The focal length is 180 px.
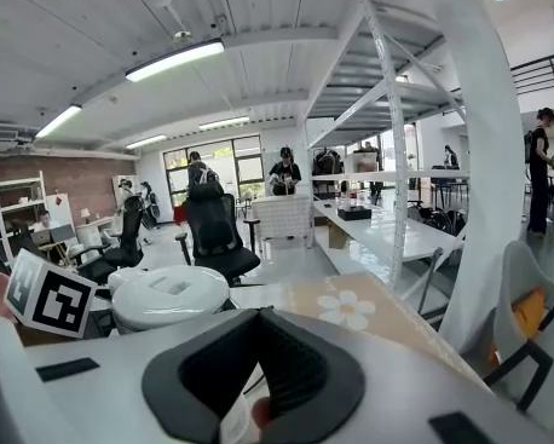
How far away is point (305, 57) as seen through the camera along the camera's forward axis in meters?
2.23

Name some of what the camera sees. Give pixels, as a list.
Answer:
- kettle (168, 297)

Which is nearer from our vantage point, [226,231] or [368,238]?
[368,238]

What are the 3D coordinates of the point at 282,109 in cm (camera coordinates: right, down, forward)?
(17.8, -286.4, 422.8)

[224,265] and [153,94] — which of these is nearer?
[224,265]

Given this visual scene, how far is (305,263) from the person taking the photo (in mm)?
2271

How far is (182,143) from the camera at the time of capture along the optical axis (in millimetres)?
4276

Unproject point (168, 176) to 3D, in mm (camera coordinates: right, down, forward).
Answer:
(-2908, -1245, 4358)

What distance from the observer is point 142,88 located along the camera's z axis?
211.6 centimetres

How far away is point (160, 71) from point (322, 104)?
2.35 meters

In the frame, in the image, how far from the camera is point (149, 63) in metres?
1.30

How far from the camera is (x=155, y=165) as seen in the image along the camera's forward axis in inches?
167.97

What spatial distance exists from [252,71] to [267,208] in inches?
91.38

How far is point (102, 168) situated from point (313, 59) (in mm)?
5732

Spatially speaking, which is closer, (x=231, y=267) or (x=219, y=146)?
(x=231, y=267)

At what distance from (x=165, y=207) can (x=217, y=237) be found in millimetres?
3815

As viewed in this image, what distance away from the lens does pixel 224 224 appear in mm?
1703

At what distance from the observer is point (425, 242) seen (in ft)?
3.16
